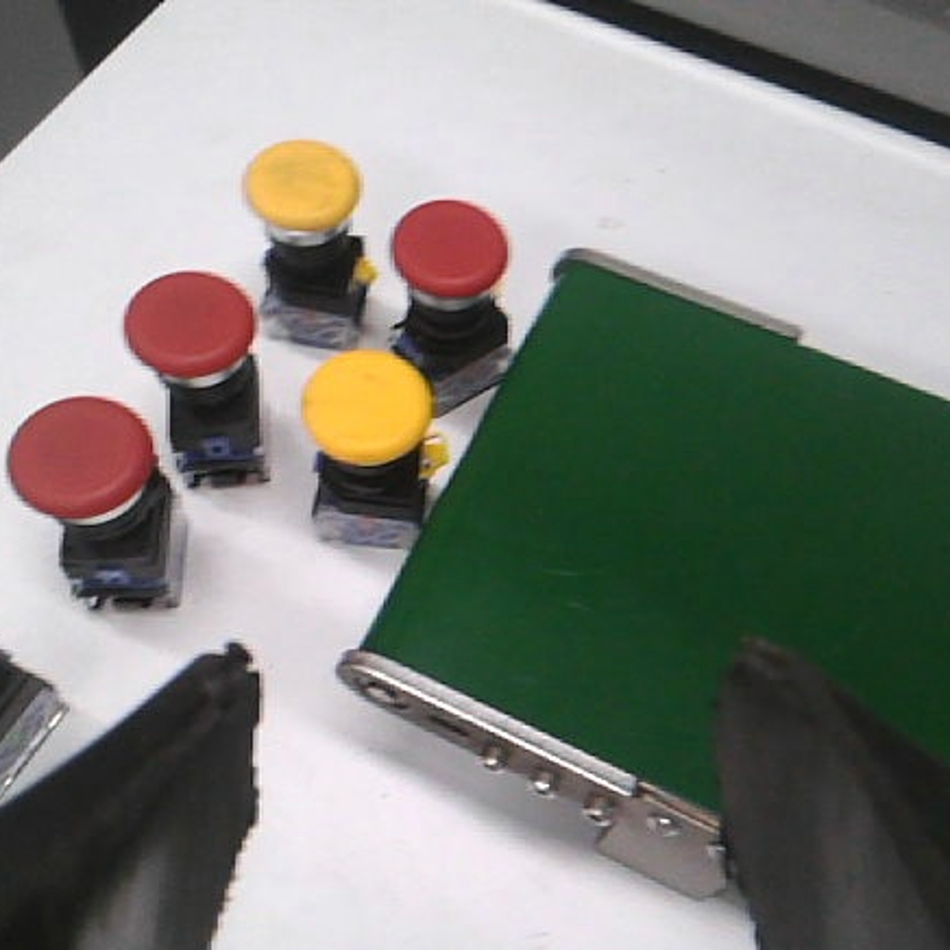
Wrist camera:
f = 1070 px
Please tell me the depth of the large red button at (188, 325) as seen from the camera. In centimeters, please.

31.4 centimeters

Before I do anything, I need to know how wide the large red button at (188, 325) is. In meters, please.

0.037 meters

